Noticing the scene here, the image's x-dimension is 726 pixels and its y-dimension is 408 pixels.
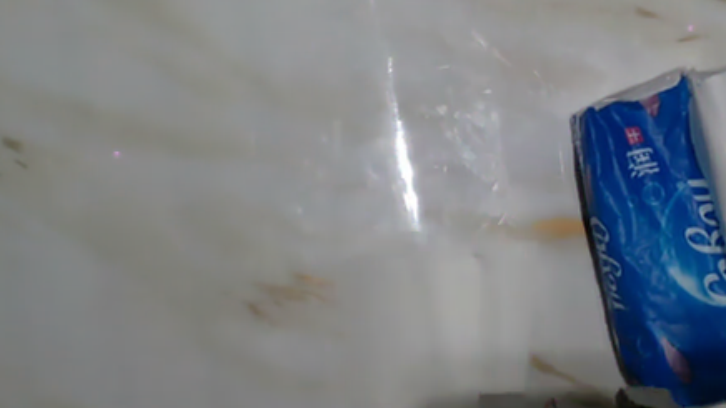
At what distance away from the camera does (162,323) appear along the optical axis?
376mm

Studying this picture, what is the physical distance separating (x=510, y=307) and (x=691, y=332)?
0.285 feet

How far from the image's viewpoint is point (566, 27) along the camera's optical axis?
0.373 m

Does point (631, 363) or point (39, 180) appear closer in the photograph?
point (631, 363)

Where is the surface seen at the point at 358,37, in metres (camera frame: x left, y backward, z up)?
(0.002, -0.381, 0.082)

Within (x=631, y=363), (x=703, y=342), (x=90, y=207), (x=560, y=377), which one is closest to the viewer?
(x=703, y=342)

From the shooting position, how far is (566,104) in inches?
14.55

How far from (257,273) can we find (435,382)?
10.2 centimetres

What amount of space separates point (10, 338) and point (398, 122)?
214 millimetres

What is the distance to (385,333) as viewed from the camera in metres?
0.366

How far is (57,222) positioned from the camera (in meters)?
0.385

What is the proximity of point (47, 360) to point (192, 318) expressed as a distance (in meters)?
0.071

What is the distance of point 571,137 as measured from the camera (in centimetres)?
36.7

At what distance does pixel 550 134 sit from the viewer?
0.369 meters

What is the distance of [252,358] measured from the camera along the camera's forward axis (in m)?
0.371

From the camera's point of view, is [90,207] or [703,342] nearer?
[703,342]

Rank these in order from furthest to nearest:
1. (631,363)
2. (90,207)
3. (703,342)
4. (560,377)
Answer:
(90,207) > (560,377) > (631,363) > (703,342)

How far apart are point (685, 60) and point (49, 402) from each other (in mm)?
352

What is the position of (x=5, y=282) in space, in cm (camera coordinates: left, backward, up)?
(17.1, -38.4, -3.8)

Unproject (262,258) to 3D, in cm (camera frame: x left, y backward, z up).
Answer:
(4.9, -37.5, -2.7)

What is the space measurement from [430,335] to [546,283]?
63 mm

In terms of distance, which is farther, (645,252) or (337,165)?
(337,165)

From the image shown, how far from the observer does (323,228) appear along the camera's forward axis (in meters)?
0.374
